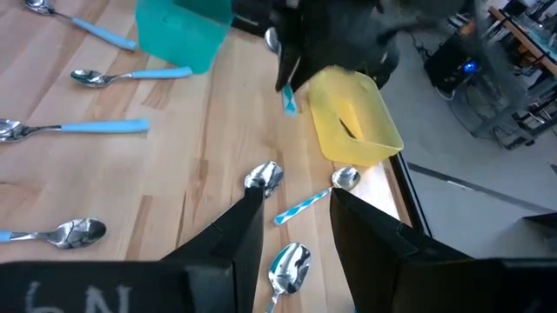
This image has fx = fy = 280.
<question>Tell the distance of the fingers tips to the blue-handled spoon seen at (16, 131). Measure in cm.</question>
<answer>About 32.8 cm</answer>
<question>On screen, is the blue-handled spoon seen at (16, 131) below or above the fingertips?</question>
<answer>Above</answer>
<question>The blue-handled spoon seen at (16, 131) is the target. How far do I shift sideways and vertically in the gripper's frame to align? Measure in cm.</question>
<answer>Left: 27.5 cm; down: 2.2 cm</answer>
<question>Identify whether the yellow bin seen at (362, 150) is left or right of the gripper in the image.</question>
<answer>Right</answer>
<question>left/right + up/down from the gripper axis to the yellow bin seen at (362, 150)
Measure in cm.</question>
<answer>Right: 12.3 cm; down: 9.5 cm</answer>
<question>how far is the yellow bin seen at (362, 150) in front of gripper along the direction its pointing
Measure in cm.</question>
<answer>About 32.5 cm</answer>
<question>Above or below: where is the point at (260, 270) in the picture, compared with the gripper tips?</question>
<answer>Below</answer>
